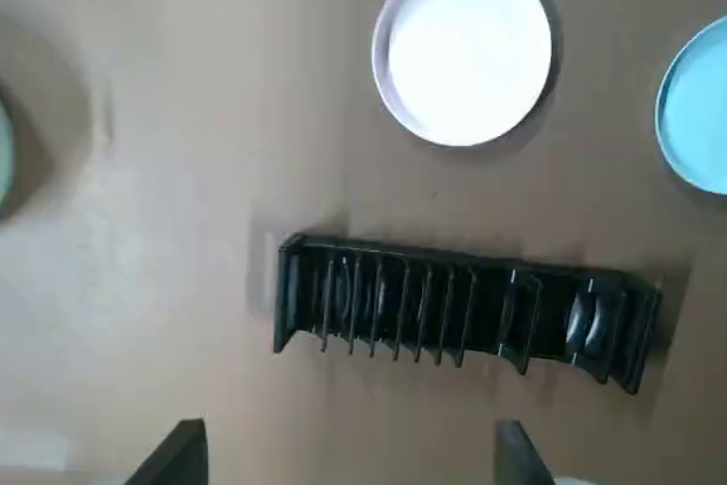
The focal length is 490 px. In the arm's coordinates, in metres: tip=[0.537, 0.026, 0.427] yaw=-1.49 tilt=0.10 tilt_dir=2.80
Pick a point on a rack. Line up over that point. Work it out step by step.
Rack: at (460, 316)
Going straight down, the gripper lands at: (390, 225)
Error right in the picture ≈ 0.082 m
Error up in the picture ≈ -0.102 m
Picture right, in the arm's axes = (cos(yaw), sin(yaw)) = (cos(-1.49), sin(-1.49)) = (0.081, -0.997)
Picture up, in the arm's axes = (-sin(yaw), cos(yaw)) = (0.997, 0.081)
Move = error right × picture right + error up × picture up = 0.082 × (0.081, -0.997) + (-0.102) × (0.997, 0.081) = (-0.095, -0.090) m
New position = tip + move = (0.537, 0.026) + (-0.095, -0.090) = (0.442, -0.064) m
Distance to move = √((-0.095)² + (-0.090)²) = 0.131 m
Lined up to begin with (within 0.02 m)? 0.131 ≥ 0.02, so no
